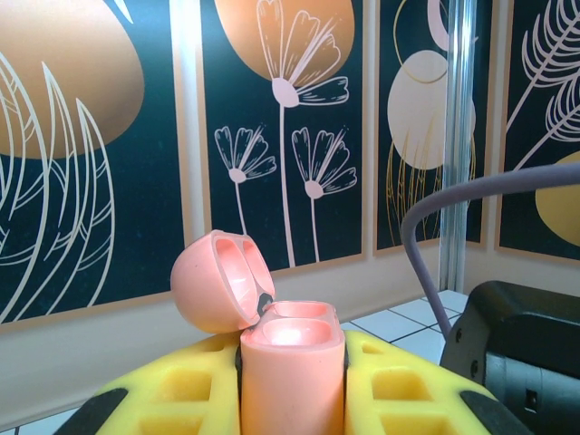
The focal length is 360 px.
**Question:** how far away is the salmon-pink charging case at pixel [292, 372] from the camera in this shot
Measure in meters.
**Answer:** That's 0.064 m.

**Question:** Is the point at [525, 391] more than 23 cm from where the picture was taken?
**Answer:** No

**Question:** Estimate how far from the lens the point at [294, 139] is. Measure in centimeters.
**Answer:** I'd estimate 60.9 cm.

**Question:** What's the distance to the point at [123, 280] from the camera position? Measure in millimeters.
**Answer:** Roughly 493 mm from the viewpoint.

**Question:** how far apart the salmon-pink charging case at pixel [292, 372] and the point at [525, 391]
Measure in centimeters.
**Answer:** About 9.9 cm, straight-line.

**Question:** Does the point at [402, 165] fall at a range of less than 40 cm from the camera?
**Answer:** No

